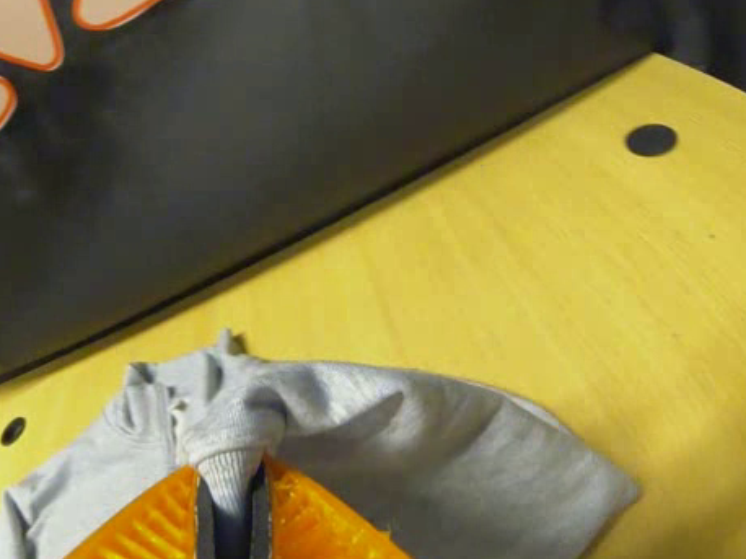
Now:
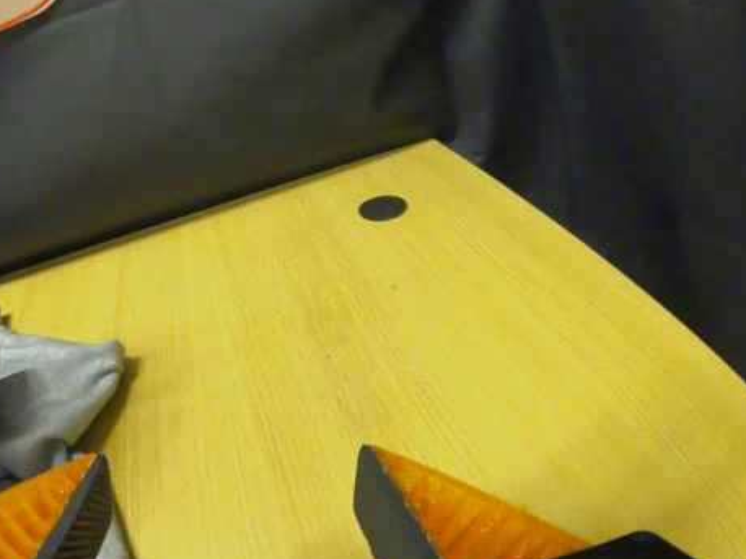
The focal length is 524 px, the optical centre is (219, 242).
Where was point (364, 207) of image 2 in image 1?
[629, 142]
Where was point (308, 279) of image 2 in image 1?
[616, 243]
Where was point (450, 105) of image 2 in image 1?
[661, 12]
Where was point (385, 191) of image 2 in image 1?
[642, 119]
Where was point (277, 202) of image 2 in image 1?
[529, 152]
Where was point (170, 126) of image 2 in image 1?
[393, 80]
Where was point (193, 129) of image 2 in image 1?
[419, 80]
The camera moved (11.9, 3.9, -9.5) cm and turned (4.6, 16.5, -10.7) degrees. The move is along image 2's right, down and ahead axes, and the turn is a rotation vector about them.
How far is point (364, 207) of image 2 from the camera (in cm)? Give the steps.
In image 1: (629, 142)
Lens distortion: too large to triangulate
Estimated depth ≈ 59.0 cm
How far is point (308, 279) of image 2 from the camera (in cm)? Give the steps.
In image 1: (616, 243)
Lens distortion: too large to triangulate
Estimated depth ≈ 50.4 cm
